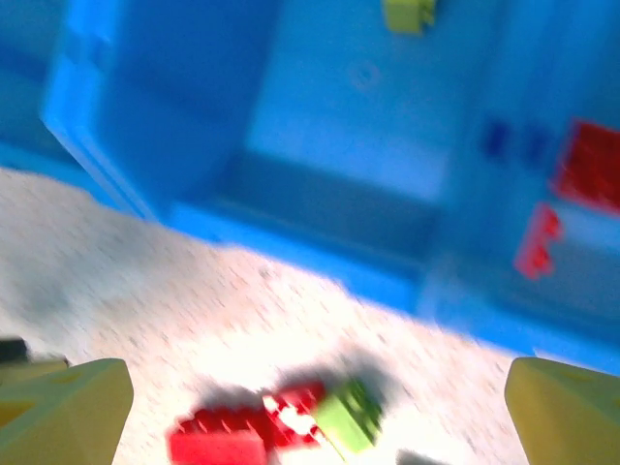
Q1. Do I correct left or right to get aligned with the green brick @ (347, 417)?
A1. right

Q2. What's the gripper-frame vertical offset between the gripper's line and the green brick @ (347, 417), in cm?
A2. down 9.8 cm

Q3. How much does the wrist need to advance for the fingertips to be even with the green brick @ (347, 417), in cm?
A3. about 6.6 cm

